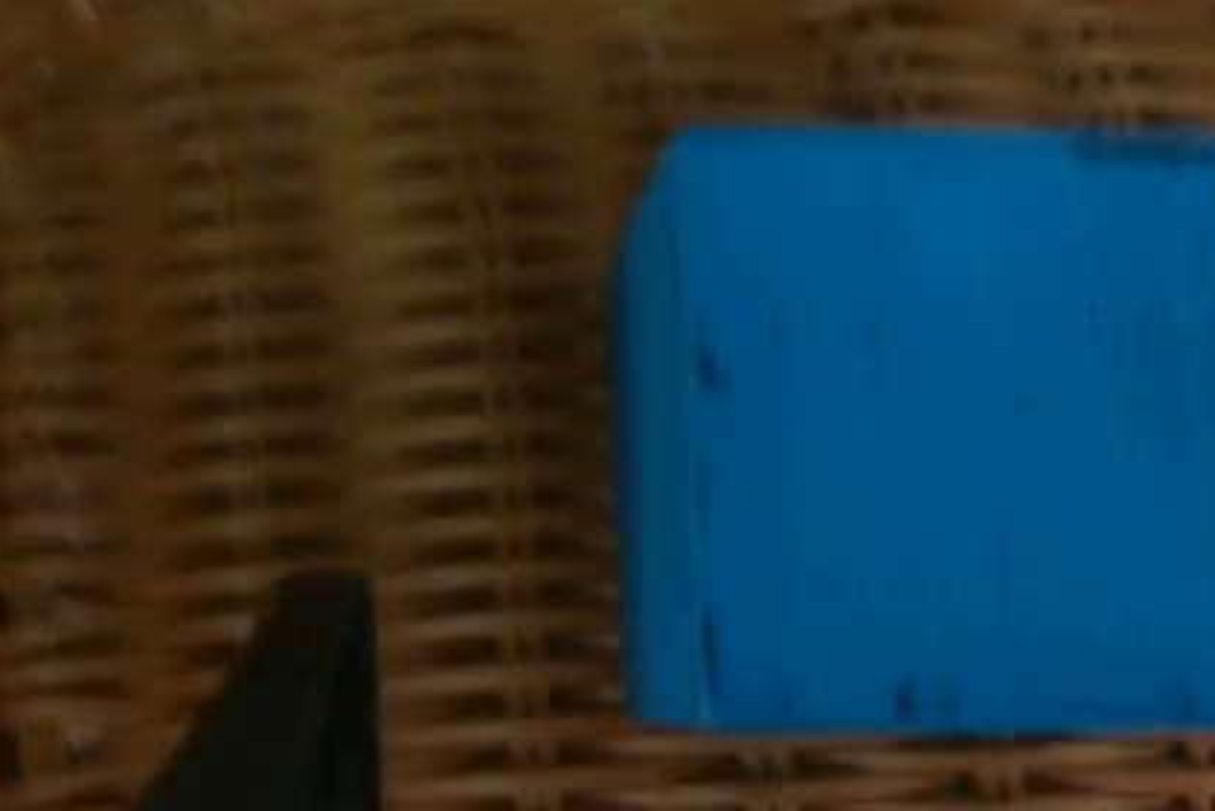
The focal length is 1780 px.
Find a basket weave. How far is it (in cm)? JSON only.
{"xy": [210, 193], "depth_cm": 21.0}
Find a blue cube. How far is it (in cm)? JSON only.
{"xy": [940, 431], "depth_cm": 14.5}
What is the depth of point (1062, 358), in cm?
14.6
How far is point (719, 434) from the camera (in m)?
0.145
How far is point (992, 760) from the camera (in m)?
0.192
